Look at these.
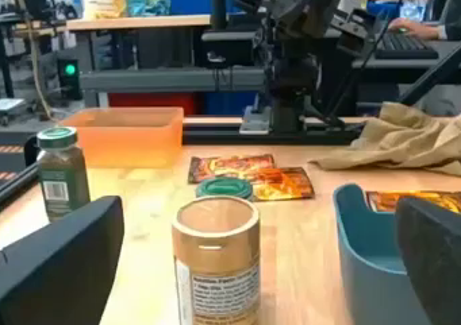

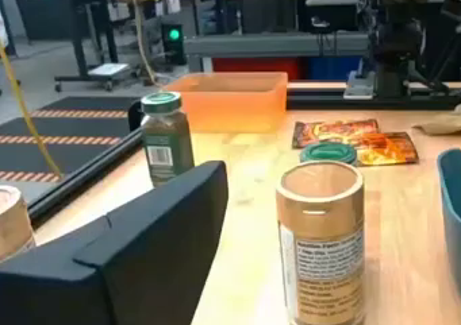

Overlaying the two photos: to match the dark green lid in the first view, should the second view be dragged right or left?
left
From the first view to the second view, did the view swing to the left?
yes
